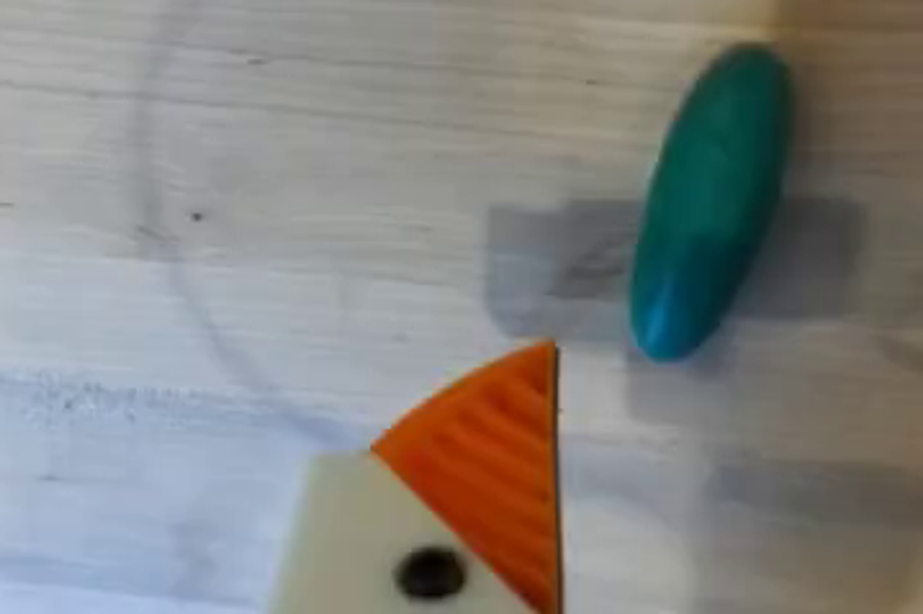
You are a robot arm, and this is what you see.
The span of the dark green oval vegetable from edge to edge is 0.033 m.
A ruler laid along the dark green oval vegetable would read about 0.090 m.
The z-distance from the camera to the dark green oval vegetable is 0.247 m.
